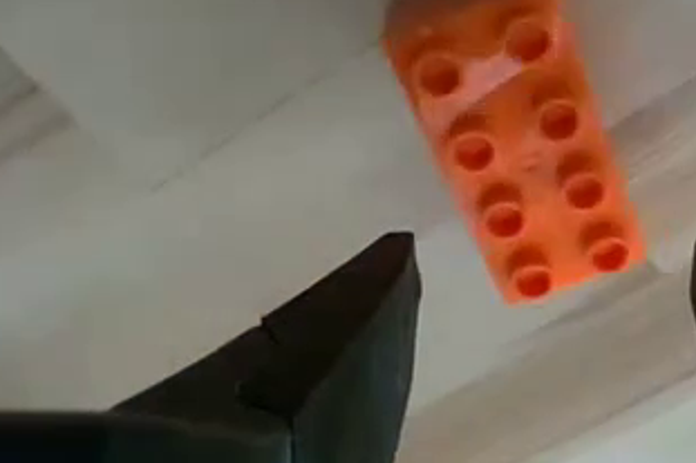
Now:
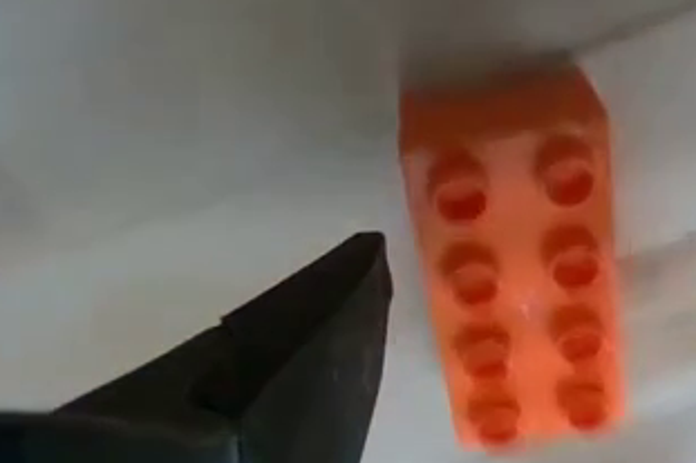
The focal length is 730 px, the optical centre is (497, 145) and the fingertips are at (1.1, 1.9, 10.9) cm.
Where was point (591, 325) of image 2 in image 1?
[589, 170]
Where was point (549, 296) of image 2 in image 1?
[545, 151]
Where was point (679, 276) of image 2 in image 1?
[677, 125]
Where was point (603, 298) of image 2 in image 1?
[592, 144]
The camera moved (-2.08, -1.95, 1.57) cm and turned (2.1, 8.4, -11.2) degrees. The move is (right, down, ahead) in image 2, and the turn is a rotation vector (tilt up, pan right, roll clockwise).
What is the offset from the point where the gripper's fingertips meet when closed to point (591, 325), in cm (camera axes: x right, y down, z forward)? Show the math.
Same point in image 1: (589, 170)
Lens distortion: small
Corrected for the turn = (589, 170) rotated by (-2.1, -8.4, 11.2) degrees = (473, 203)
Shift in y = 203 − 325 = -122 px
Pixels from centre = 203 − 145 = 58 px
Depth = (focal length × move down − pixels from centre × move ahead) ÷ shift = (730 × (-1.95) − 58 × 1.57) ÷ (-122) = (-1423.5 − 91.06) ÷ (-122) = -1514.56 ÷ (-122) = 12.4 cm
Right of the camera = (x − centre x) × depth ÷ focal length = (591 − 497) × 12.4 ÷ 730 = 1.6 cm
Down from the camera = (y − centre y) × depth ÷ focal length = (325 − 145) × 12.4 ÷ 730 = 3.1 cm
Offset = (right, down, depth) − fingertips = (1.6, 3.1, 12.4) − (1.1, 1.9, 10.9) = (0.5, 1.2, 1.5) cm
Between the fingers? maybe
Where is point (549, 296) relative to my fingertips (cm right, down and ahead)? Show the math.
Same point in image 1: (545, 151)
Lens distortion: small
Corrected for the turn = (545, 151) rotated by (-2.1, -8.4, 11.2) degrees = (434, 176)
Shift in y = 176 − 296 = -120 px
Pixels from centre = 176 − 145 = 31 px
Depth = (focal length × move down − pixels from centre × move ahead) ÷ shift = (730 × (-1.95) − 31 × 1.57) ÷ (-120) = (-1423.5 − 48.67) ÷ (-120) = -1472.17 ÷ (-120) = 12.3 cm
Right of the camera = (x − centre x) × depth ÷ focal length = (549 − 497) × 12.3 ÷ 730 = 0.9 cm
Down from the camera = (y − centre y) × depth ÷ focal length = (296 − 145) × 12.3 ÷ 730 = 2.5 cm
Offset = (right, down, depth) − fingertips = (0.9, 2.5, 12.3) − (1.1, 1.9, 10.9) = (-0.2, 0.6, 1.4) cm
Between the fingers? maybe
